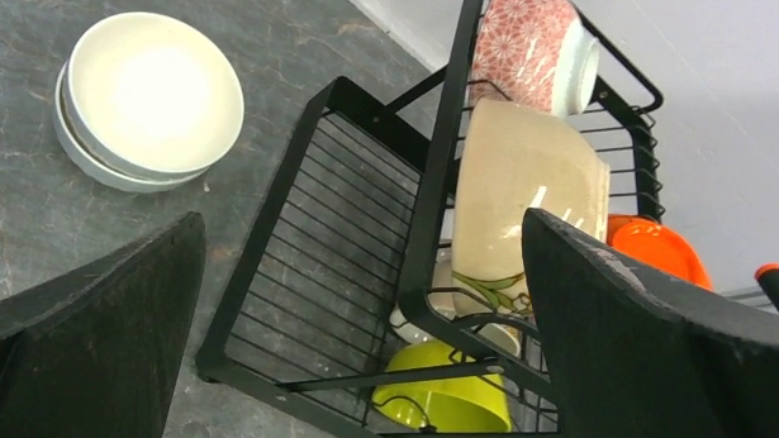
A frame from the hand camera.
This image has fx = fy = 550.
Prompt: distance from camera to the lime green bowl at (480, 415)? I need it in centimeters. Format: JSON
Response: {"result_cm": 44.1}

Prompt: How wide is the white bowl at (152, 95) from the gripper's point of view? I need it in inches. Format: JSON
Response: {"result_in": 4.5}

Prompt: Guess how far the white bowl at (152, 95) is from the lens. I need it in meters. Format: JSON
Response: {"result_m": 0.363}

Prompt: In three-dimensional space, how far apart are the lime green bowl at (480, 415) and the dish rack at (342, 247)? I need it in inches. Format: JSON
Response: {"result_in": 7.4}

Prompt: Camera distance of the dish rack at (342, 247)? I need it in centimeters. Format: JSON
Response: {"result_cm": 52.7}

